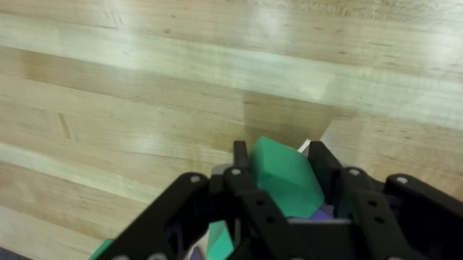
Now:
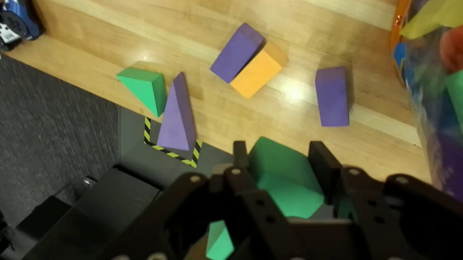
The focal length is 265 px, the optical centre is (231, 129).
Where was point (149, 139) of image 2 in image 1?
hidden
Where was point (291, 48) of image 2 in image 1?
hidden
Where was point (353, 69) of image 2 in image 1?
out of view
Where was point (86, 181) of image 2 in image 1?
out of view
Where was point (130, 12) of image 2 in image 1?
[99, 165]
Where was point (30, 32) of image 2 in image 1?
out of view
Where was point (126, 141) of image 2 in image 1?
hidden
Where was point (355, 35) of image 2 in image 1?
out of view
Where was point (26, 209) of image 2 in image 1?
out of view
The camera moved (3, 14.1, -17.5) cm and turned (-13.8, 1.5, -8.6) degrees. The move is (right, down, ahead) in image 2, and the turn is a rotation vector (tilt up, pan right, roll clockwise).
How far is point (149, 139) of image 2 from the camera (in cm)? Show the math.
Match in image 1: hidden, so can't triangulate
Depth by eye ≈ 214.1 cm
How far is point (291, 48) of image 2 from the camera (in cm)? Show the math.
Match in image 1: hidden, so can't triangulate
Depth by eye ≈ 37.0 cm
